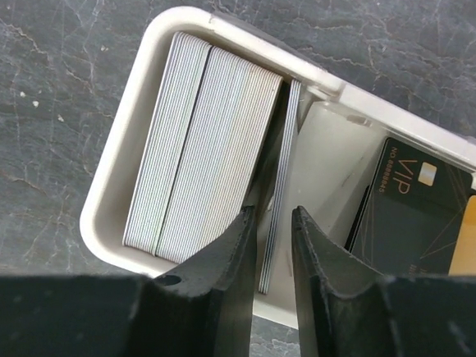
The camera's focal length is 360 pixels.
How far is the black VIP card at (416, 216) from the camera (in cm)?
19.3
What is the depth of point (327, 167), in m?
0.19
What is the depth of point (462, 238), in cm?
19.2
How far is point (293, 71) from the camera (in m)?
0.13
